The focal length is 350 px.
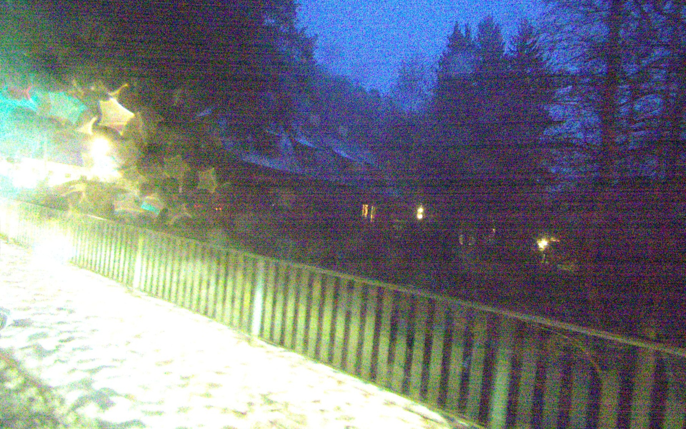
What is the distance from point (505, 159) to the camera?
979 cm

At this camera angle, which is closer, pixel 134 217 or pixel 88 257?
pixel 88 257

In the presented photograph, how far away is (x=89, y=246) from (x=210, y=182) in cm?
1489

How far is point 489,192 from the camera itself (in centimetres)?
890

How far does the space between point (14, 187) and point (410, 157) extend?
19.2 meters

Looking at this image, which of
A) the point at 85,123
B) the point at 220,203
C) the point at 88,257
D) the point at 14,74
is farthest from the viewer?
the point at 220,203

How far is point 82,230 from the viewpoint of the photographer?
6.03m

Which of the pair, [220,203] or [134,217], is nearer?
[134,217]

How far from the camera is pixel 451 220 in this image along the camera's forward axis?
2478 cm

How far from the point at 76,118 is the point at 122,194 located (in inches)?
198

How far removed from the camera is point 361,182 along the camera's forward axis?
15.4m

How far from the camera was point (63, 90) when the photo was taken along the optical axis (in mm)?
10199

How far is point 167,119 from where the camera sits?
11.7m

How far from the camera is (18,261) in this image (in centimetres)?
632

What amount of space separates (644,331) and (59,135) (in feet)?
60.1

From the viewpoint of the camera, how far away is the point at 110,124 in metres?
15.7

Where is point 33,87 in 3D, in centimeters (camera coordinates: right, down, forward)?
(-877, -371, 994)

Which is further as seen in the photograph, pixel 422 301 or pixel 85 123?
pixel 422 301

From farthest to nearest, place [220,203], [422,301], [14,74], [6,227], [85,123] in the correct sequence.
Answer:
[422,301], [220,203], [85,123], [14,74], [6,227]

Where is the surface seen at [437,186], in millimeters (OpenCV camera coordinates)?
(5922, -2348, 22597)

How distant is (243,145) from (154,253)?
12867 mm

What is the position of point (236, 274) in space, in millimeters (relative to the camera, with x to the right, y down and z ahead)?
(-3704, 1658, 12099)

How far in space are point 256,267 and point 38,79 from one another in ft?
26.7
